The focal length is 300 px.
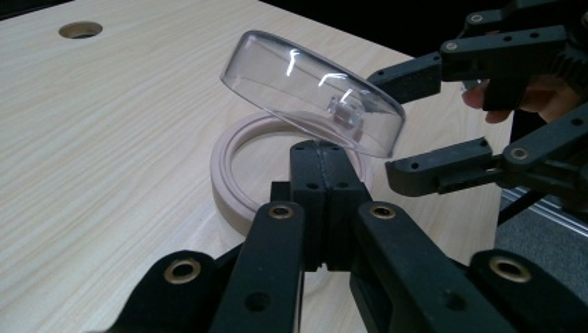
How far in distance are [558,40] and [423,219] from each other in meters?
0.152

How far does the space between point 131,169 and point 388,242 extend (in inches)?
9.53

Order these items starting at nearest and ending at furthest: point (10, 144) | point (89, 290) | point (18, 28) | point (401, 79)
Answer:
point (401, 79)
point (89, 290)
point (10, 144)
point (18, 28)

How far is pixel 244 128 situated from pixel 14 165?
8.36 inches

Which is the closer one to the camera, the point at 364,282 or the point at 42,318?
the point at 364,282

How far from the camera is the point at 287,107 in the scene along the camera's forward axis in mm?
100

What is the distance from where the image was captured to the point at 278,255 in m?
0.061

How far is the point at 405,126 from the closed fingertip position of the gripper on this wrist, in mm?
247

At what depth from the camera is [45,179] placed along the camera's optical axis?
23.4cm

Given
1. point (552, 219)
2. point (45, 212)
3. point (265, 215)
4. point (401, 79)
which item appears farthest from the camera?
point (552, 219)

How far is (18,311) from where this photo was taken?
0.573ft

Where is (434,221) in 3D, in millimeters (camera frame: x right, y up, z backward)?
(117, -45, -250)

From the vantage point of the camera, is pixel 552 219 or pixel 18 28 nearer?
pixel 18 28

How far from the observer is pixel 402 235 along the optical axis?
67 millimetres

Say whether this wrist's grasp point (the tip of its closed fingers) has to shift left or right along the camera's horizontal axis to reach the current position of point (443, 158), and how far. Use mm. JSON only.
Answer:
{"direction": "right", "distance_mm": 54}

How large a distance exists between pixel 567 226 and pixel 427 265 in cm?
146.1

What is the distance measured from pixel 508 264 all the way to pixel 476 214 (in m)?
0.233

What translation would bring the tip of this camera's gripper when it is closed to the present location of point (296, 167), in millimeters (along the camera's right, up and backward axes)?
(-9, 2, 15)

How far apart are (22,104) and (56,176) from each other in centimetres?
11.0

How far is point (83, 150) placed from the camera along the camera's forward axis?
0.258 m

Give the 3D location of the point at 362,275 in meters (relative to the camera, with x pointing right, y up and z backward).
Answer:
(0.018, -0.028, -0.077)

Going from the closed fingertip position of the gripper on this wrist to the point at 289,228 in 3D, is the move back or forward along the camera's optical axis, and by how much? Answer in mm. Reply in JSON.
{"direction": "back", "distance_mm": 42}

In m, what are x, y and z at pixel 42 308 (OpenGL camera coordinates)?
(-0.148, -0.084, -0.177)

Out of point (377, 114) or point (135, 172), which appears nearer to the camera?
point (377, 114)

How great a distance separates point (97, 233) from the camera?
210 mm

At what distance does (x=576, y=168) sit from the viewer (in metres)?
0.115

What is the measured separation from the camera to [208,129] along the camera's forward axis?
0.292 meters
